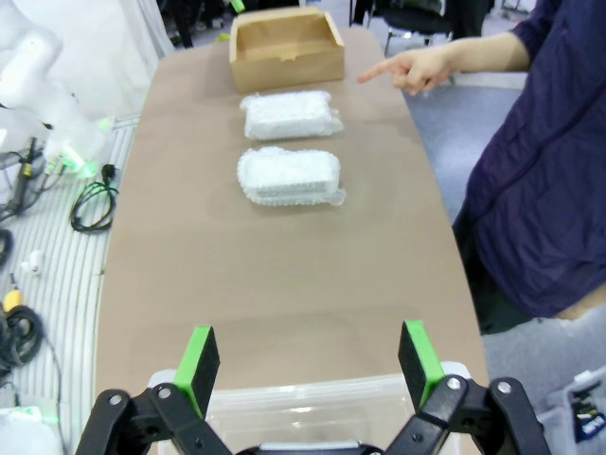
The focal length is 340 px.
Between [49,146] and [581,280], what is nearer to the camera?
[581,280]

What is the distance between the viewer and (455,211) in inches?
63.01

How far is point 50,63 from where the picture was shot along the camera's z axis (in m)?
0.595

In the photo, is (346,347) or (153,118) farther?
(153,118)

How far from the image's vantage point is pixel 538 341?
126.1cm

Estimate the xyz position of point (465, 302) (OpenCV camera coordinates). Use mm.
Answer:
(242, 102, 471)

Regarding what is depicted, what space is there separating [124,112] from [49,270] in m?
1.606

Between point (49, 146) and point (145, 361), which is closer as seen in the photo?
point (145, 361)

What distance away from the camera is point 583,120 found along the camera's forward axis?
1.023 feet

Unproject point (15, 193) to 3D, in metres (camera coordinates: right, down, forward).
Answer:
(-0.865, -0.121, 0.769)

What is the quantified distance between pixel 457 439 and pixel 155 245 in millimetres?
532

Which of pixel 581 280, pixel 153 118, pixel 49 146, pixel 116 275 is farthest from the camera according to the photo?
pixel 49 146

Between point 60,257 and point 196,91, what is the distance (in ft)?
1.749

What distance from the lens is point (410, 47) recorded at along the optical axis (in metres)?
2.285

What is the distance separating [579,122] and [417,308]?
0.348 m

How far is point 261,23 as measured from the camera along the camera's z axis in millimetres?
742

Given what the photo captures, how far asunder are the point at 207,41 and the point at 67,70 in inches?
48.66

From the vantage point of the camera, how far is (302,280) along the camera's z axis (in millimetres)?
508

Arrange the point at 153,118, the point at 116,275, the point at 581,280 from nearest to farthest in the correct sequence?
the point at 581,280 < the point at 116,275 < the point at 153,118

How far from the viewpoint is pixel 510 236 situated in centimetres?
50.3

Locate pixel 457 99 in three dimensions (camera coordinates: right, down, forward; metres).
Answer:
(1.010, -0.886, 1.987)

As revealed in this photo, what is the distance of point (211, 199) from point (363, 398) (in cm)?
40.6

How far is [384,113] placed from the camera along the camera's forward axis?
0.664m
